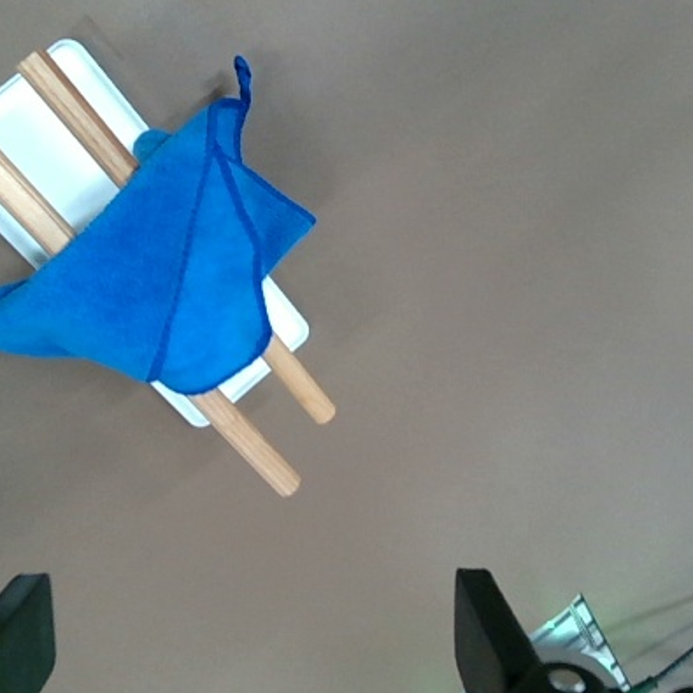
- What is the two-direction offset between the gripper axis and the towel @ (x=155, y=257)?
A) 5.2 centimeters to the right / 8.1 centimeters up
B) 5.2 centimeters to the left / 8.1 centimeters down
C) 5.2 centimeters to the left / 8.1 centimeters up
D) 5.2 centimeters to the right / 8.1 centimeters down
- C) 5.2 centimeters to the left / 8.1 centimeters up
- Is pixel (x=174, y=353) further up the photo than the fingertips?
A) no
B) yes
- B) yes
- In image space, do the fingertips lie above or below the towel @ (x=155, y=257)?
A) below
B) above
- A) below
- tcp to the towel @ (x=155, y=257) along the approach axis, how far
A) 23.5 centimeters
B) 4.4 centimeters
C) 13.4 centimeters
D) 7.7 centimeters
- C) 13.4 centimeters
